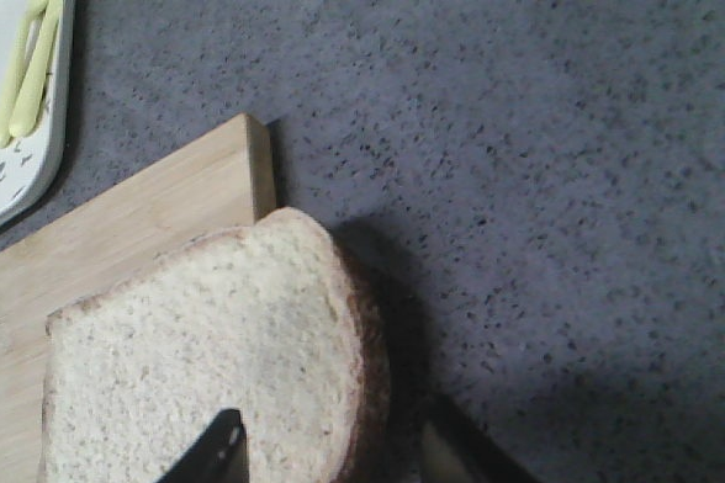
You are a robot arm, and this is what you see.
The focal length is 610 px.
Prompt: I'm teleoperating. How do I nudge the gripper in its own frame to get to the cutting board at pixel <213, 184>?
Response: 5.0 centimetres left, 2.1 centimetres up, 15.0 centimetres forward

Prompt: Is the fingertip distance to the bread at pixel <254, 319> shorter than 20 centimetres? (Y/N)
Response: Y

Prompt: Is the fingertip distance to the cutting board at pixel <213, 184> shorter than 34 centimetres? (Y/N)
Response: Y

